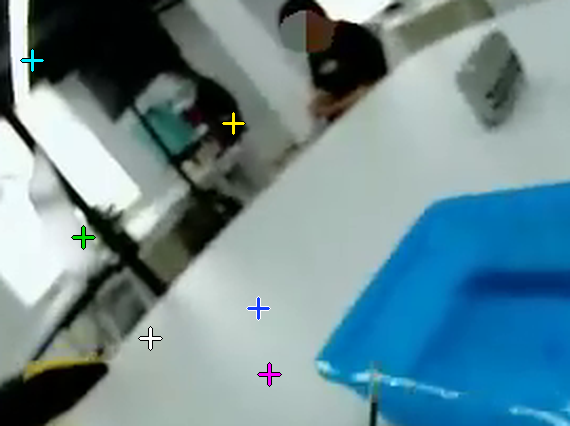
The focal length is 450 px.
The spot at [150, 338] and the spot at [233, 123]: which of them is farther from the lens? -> the spot at [233, 123]
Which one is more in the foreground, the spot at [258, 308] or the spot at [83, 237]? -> the spot at [258, 308]
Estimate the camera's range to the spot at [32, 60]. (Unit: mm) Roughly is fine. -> 3528 millimetres
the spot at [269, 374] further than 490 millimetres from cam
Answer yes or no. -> no
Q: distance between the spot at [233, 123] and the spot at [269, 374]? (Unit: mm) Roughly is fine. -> 2356 millimetres
